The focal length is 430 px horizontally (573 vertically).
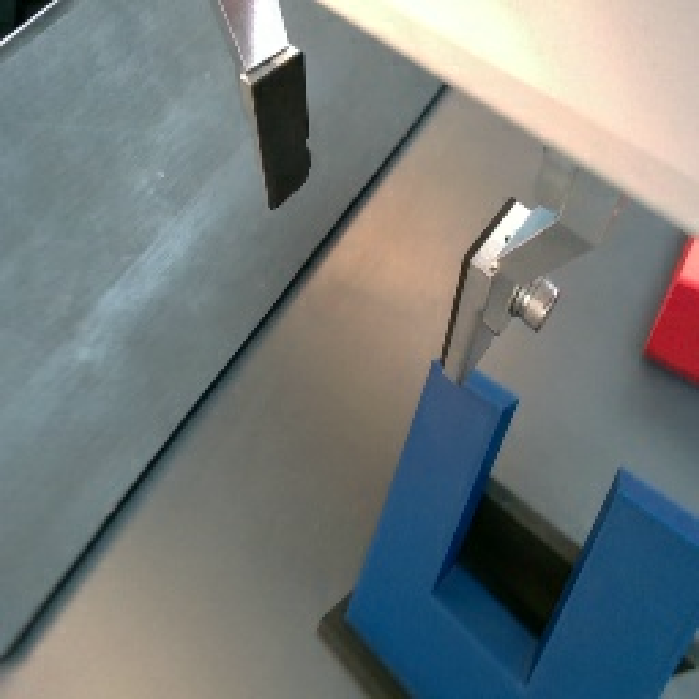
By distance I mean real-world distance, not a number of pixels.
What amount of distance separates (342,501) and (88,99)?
0.258 meters

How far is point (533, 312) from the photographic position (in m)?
0.116

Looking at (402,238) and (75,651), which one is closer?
(75,651)

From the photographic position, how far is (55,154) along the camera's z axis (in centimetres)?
27.2

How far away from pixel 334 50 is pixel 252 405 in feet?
0.760

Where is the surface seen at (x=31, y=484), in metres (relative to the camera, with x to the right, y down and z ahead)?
(-0.187, 0.061, 0.254)

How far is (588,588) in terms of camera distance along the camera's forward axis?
14.0cm

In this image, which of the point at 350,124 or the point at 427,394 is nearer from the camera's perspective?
the point at 427,394

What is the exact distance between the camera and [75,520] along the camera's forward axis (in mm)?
261

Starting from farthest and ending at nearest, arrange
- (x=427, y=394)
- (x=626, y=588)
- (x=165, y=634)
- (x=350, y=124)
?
(x=350, y=124) → (x=165, y=634) → (x=427, y=394) → (x=626, y=588)

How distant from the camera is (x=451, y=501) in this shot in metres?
0.166

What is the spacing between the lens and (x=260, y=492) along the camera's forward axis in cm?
26.3

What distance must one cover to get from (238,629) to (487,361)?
0.619 ft

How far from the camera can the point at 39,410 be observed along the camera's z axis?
0.259 m

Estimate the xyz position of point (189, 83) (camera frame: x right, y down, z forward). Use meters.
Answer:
(-0.110, -0.145, 0.307)

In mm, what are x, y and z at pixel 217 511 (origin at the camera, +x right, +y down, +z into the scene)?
(-77, 76, 263)

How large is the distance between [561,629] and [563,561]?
3.2cm

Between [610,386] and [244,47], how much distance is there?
0.237 meters

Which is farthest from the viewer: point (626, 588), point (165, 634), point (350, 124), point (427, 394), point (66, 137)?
point (350, 124)

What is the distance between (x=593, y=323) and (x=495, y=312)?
0.192m

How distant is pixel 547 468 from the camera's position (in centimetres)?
23.5

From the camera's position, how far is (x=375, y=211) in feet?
1.145

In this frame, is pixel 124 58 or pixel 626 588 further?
pixel 124 58
